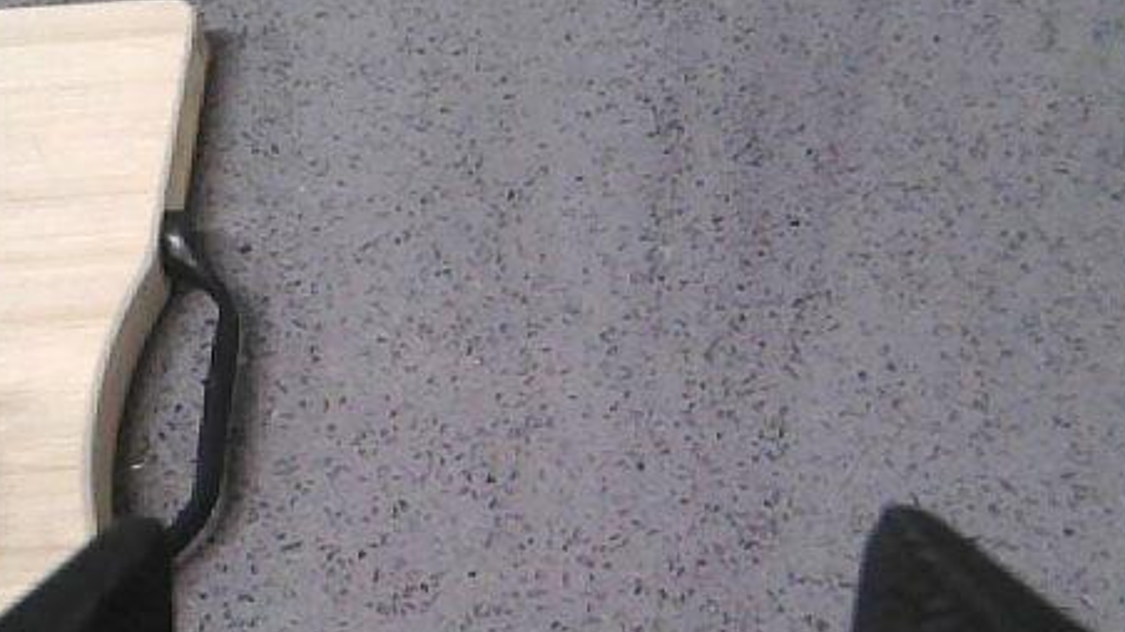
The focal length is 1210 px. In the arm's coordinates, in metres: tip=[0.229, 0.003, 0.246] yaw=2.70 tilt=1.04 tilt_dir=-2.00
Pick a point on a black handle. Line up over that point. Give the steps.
Black handle: pixel (187, 267)
Spot straight below the gripper: below the picture
Offset right in the picture ~ -0.089 m
Offset up in the picture ~ 0.146 m
Picture right, in the arm's axes = (cos(yaw), sin(yaw)) = (cos(2.70), sin(2.70)) = (-0.904, 0.427)
Picture up, in the arm's axes = (-sin(yaw), cos(yaw)) = (-0.427, -0.904)
Move = offset right * picture right + offset up * picture up = -0.089 * (-0.904, 0.427) + 0.146 * (-0.427, -0.904) = (0.018, -0.170) m
Target = tip + move = (0.229, 0.003) + (0.018, -0.170) = (0.247, -0.167) m
Length of the move = sqrt(0.018**2 + (-0.170)**2) = 0.171 m
Lined up to begin with (within 0.02 m)? 0.171 >= 0.02, so no
